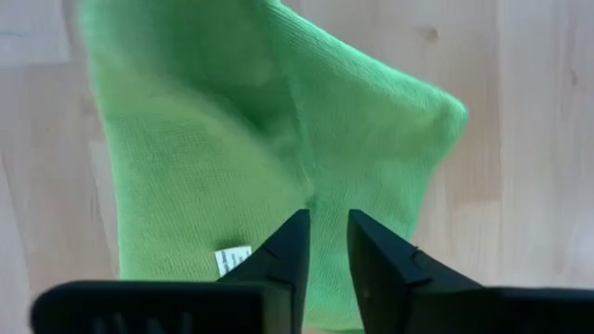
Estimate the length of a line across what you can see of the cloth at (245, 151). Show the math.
Physical span ≈ 21.4 cm
Edge pixels: (102, 115), (421, 197)
Span in pixels = √((421 - 102)² + (197 - 115)²) = 329 px
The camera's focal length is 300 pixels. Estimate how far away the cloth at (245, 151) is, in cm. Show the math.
Depth = focal length · physical span / span in pixels = 300 · 21.4 / 329 = 19.5 cm
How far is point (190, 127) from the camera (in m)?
0.176
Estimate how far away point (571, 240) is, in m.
0.245
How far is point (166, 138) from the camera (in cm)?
17.6
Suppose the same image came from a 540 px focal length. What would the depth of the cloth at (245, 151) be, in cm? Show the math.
Depth = focal length · physical span / span in pixels = 540 · 21.4 / 329 = 35.1 cm
